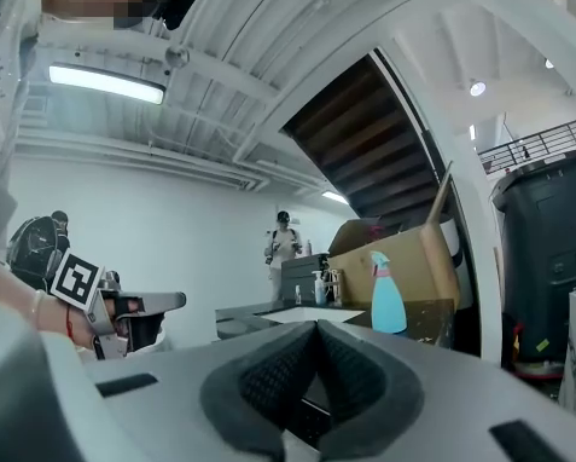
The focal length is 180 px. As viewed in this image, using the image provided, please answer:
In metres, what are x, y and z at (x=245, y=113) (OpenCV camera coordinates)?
(-0.539, -1.405, 1.986)

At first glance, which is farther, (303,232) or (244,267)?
(303,232)

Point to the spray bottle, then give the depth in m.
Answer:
[388,295], 0.365 m

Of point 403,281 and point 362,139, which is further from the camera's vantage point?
point 362,139

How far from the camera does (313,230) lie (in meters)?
3.87

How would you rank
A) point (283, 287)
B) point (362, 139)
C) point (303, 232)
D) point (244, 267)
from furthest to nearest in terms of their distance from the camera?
1. point (303, 232)
2. point (244, 267)
3. point (362, 139)
4. point (283, 287)

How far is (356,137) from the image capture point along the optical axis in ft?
6.17

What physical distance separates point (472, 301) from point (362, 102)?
214.8 centimetres

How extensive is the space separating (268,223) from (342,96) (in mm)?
2280

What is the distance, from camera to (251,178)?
2.83m

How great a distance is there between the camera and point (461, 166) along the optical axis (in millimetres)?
599

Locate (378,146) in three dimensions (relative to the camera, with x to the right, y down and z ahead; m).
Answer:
(1.040, -1.004, 1.867)

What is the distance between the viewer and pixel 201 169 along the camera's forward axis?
2395mm

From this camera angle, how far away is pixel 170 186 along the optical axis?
7.961ft

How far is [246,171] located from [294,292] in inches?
77.93

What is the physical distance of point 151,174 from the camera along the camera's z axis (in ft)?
7.52

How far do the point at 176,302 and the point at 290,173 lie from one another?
2881mm

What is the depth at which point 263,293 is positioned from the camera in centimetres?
286.5
